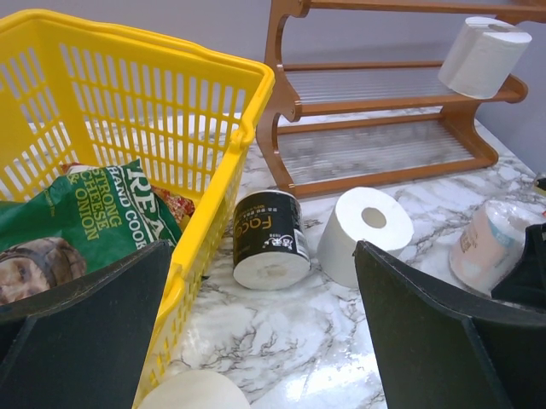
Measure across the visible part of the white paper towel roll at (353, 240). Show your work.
Actual size ≈ 14.5 cm
Endpoints: (324, 270), (394, 200)
Apparent size = √((394 - 324)² + (270 - 200)²) = 99 px
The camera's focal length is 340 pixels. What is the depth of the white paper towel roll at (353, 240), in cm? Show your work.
Distance = focal length × actual size / apparent size = 340 × 14.5 / 99 = 49.8 cm
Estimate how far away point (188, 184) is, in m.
0.55
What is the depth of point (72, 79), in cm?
44.8
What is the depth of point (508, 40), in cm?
53.6
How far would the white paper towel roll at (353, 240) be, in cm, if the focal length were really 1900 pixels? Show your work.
Distance = focal length × actual size / apparent size = 1900 × 14.5 / 99 = 278.3 cm
